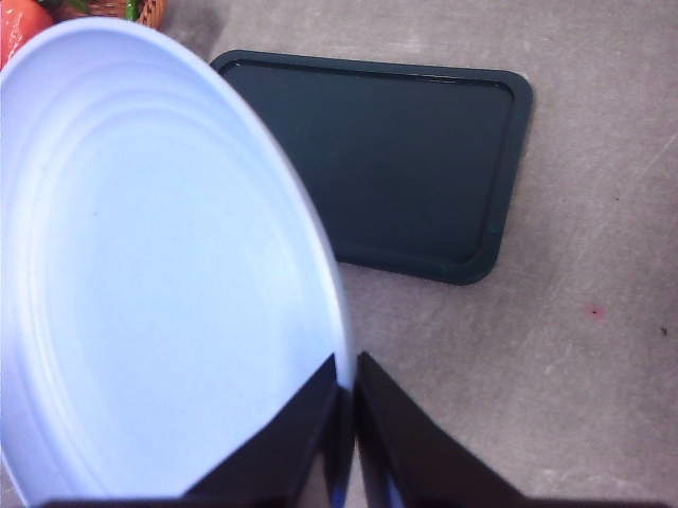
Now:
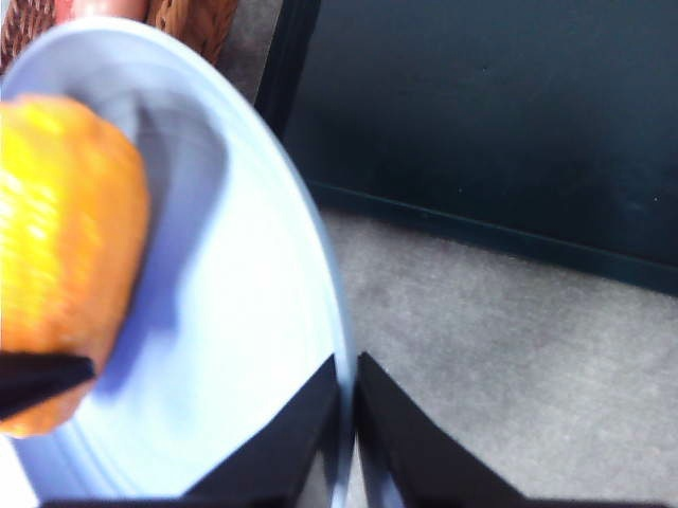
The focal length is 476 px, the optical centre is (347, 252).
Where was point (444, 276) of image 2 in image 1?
hidden
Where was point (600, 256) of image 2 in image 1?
[397, 259]
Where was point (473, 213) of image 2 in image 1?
hidden
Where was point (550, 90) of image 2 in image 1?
[371, 167]
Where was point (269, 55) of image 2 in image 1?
hidden
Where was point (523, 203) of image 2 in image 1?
[356, 231]
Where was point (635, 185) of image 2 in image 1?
[415, 221]
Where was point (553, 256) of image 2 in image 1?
[372, 261]
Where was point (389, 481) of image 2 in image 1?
on the gripper
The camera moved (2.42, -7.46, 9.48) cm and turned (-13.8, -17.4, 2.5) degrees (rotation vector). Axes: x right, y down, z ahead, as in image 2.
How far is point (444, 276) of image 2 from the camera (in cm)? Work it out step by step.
In image 1: hidden, so can't triangulate
Estimated depth ≈ 22.9 cm
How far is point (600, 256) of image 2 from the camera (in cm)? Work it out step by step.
In image 1: (397, 259)
Lens distortion: small
With the camera's turn undone = (397, 259) rotated by (13.8, 17.4, -2.5) degrees = (555, 131)
Parallax in y = 131 − 256 = -125 px
Pixels from centre = 131 − 252 = -121 px
Depth = (focal length × move down − pixels from centre × move ahead) ÷ parallax = (476 × (-7.46) − (-121) × 9.48) ÷ (-125) = (-3550.96 − (-1147.08)) ÷ (-125) = -2403.88 ÷ (-125) = 19.2 cm
